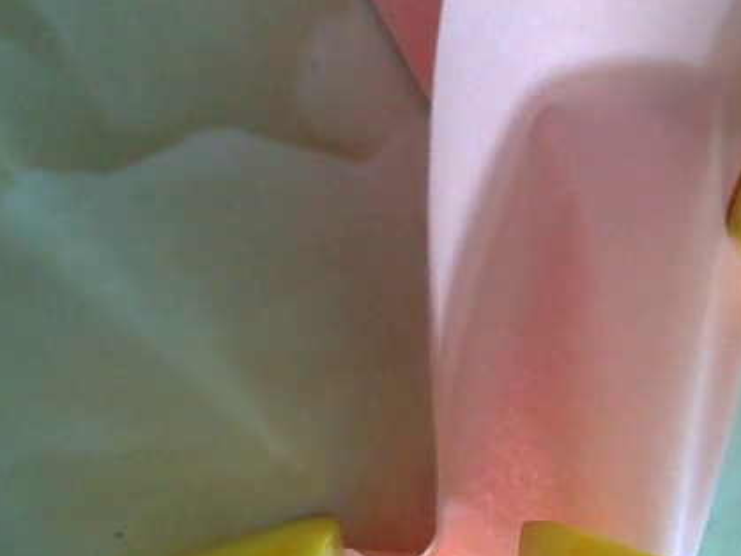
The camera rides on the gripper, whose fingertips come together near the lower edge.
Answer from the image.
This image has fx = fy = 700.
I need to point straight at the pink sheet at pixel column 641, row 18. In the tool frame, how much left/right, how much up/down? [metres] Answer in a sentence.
The sideways and vertical offset from the gripper's axis to the pink sheet at pixel column 641, row 18 is 0.027 m right and 0.065 m up.
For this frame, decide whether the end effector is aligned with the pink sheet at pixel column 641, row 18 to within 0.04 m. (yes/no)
no
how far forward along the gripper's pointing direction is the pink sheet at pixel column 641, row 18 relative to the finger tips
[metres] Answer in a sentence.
Only counting the approach direction, the pink sheet at pixel column 641, row 18 is forward of the fingertip plane by 0.028 m.
